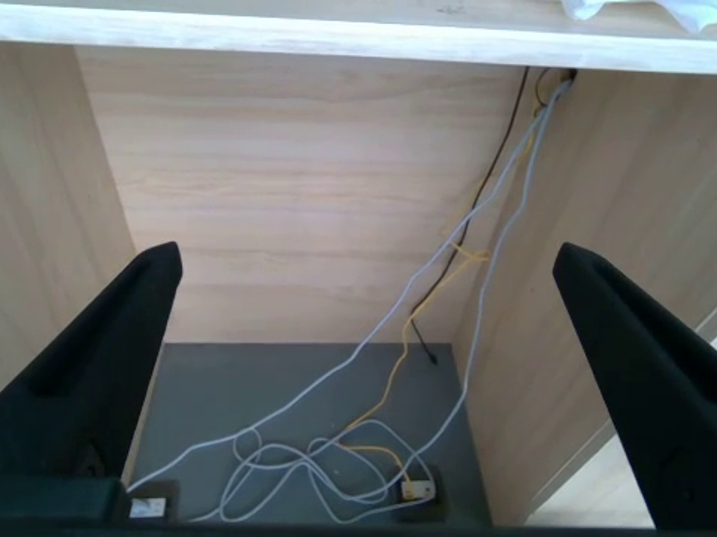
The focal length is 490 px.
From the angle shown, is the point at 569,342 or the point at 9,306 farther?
the point at 569,342

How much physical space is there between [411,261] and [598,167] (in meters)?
0.453

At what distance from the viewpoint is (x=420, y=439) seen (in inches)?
44.69

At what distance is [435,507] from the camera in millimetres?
1047

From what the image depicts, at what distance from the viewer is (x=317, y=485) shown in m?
1.052

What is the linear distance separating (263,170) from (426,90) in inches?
12.29

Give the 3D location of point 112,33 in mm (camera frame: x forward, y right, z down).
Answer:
(274, -132, -126)

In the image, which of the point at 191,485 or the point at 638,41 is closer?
the point at 638,41

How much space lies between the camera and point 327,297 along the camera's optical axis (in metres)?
1.165

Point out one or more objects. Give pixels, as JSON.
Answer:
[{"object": "loose cables", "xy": [333, 467]}]

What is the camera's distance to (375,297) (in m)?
1.177

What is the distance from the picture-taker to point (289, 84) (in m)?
0.816

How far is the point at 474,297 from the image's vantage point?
1149 mm

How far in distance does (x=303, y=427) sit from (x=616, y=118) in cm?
83.9

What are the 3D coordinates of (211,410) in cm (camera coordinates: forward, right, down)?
(113.2, -33.2, 32.5)

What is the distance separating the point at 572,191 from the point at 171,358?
94.9 centimetres

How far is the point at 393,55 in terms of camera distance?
292 millimetres

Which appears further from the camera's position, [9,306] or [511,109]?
[511,109]
